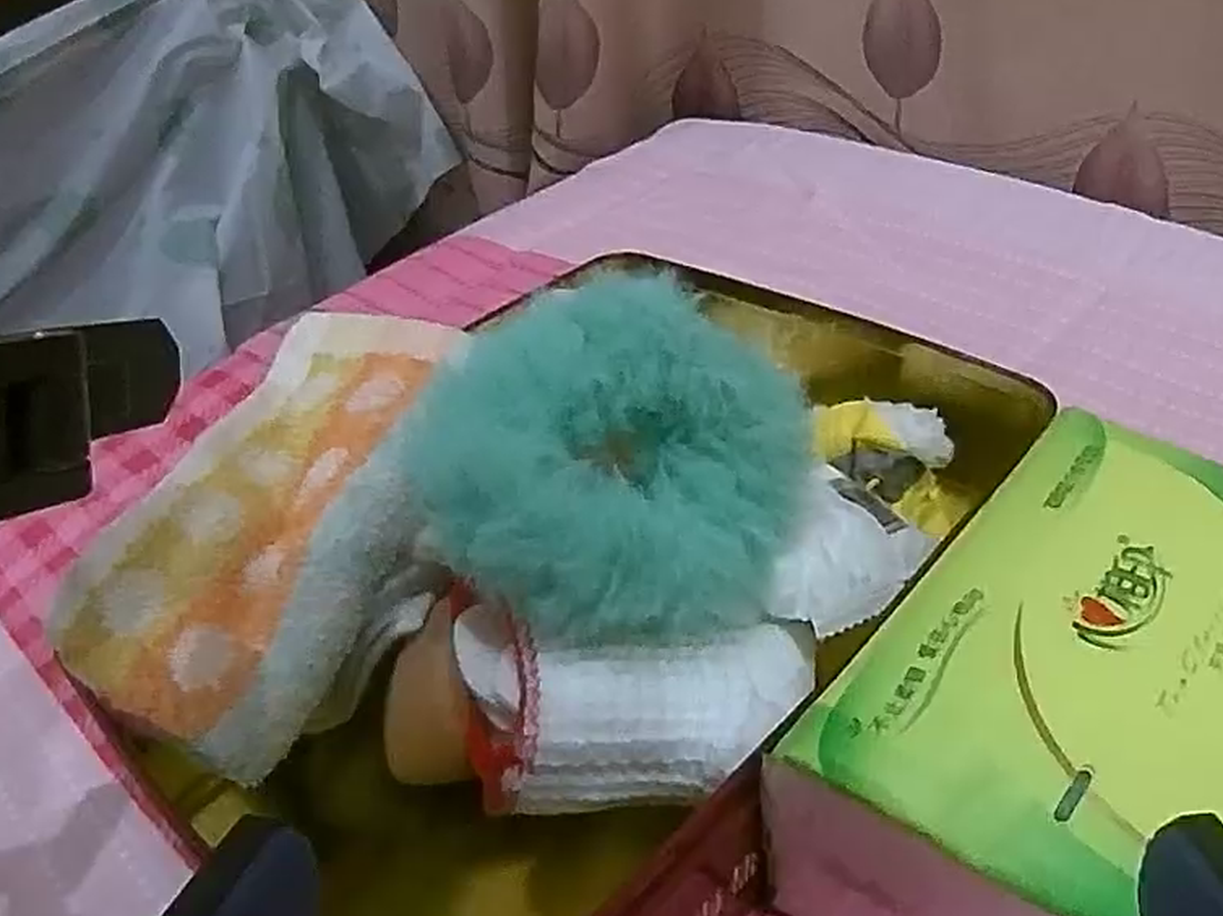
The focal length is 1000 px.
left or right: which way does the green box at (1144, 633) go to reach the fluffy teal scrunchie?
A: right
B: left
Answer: B
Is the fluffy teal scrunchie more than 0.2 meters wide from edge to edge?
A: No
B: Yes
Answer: A
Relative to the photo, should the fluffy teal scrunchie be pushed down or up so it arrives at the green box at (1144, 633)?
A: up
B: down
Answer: B
